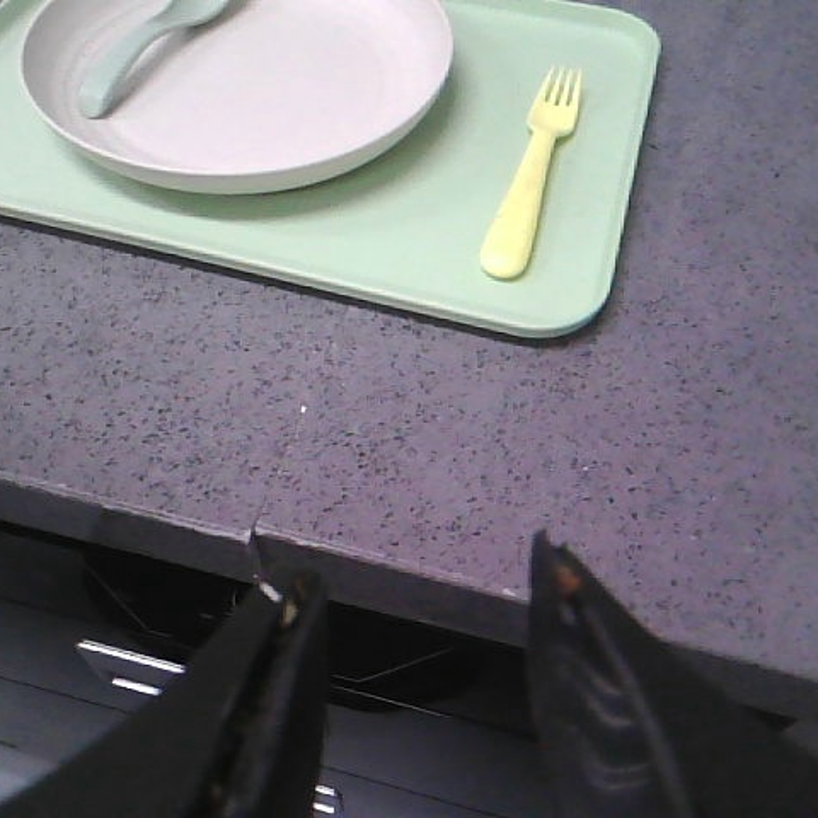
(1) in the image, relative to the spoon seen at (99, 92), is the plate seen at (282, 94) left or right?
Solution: right
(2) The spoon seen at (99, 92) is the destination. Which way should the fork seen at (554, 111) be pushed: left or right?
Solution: left
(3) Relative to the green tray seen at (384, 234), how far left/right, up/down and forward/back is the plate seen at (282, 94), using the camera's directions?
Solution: left 5.7 cm / up 8.7 cm / forward 5.8 cm
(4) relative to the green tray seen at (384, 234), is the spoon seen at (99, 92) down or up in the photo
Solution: up
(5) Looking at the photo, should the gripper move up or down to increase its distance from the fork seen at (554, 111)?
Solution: down
